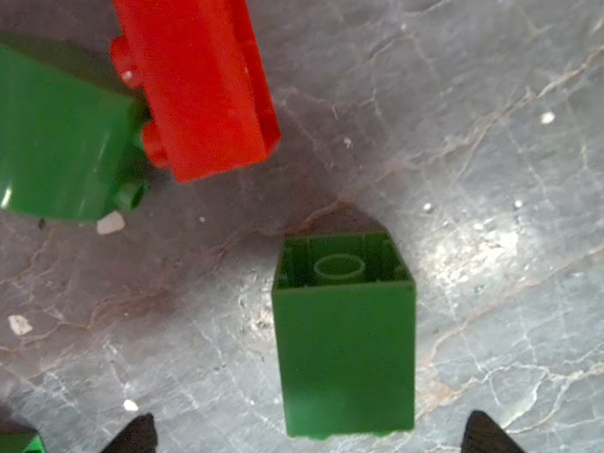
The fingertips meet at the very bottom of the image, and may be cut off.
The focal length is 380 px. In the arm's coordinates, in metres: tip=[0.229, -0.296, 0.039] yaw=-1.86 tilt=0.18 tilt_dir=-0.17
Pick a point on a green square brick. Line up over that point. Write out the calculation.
Green square brick: at (348, 351)
Spot straight below the gripper: (306, 438)
Offset right in the picture ≈ 0.011 m
Offset up in the picture ≈ 0.024 m
Picture right, in the arm's axes = (cos(yaw), sin(yaw)) = (cos(-1.86), sin(-1.86)) = (-0.285, -0.958)
Picture up, in the arm's axes = (-sin(yaw), cos(yaw)) = (0.958, -0.285)
Move = offset right · picture right + offset up · picture up = 0.011 · (-0.285, -0.958) + 0.024 · (0.958, -0.285) = (0.020, -0.017) m
New position = tip + move = (0.229, -0.296) + (0.020, -0.017) = (0.249, -0.313) m
Distance to move = √(0.020² + (-0.017)²) = 0.026 m
Lined up to begin with (within 0.02 m)? 0.026 ≥ 0.02, so no
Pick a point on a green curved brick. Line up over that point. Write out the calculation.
Green curved brick: at (25, 130)
Spot straight below the gripper: (306, 438)
Offset right in the picture ≈ -0.056 m
Offset up in the picture ≈ 0.070 m
Picture right, in the arm's axes = (cos(yaw), sin(yaw)) = (cos(-1.86), sin(-1.86)) = (-0.285, -0.958)
Picture up, in the arm's axes = (-sin(yaw), cos(yaw)) = (0.958, -0.285)
Move = offset right · picture right + offset up · picture up = -0.056 · (-0.285, -0.958) + 0.070 · (0.958, -0.285) = (0.083, 0.034) m
New position = tip + move = (0.229, -0.296) + (0.083, 0.034) = (0.312, -0.262) m
Distance to move = √(0.083² + 0.034²) = 0.090 m
Lined up to begin with (within 0.02 m)? 0.090 ≥ 0.02, so no
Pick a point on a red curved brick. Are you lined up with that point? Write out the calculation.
Red curved brick: at (189, 49)
Spot straight below the gripper: (306, 438)
Offset right in the picture ≈ -0.019 m
Offset up in the picture ≈ 0.083 m
Picture right, in the arm's axes = (cos(yaw), sin(yaw)) = (cos(-1.86), sin(-1.86)) = (-0.285, -0.958)
Picture up, in the arm's axes = (-sin(yaw), cos(yaw)) = (0.958, -0.285)
Move = offset right · picture right + offset up · picture up = -0.019 · (-0.285, -0.958) + 0.083 · (0.958, -0.285) = (0.085, -0.005) m
New position = tip + move = (0.229, -0.296) + (0.085, -0.005) = (0.314, -0.301) m
Distance to move = √(0.085² + (-0.005)²) = 0.085 m
Lined up (within 0.02 m)? 0.085 ≥ 0.02, so no
